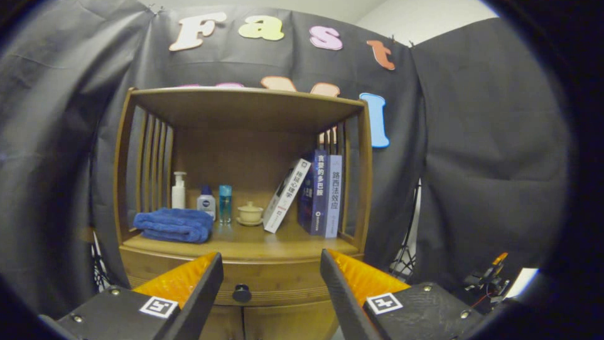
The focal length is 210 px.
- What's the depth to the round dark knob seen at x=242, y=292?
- Around 29.8 cm.
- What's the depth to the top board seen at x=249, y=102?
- Around 45.1 cm.
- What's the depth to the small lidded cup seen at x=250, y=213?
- Around 59.3 cm.
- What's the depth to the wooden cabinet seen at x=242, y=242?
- Around 44.6 cm.
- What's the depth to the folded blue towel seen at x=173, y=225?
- Around 37.4 cm.
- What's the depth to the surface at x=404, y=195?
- Around 99.0 cm.
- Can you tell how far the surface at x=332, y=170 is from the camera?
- Around 53.8 cm.
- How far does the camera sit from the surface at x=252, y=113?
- Around 53.3 cm.
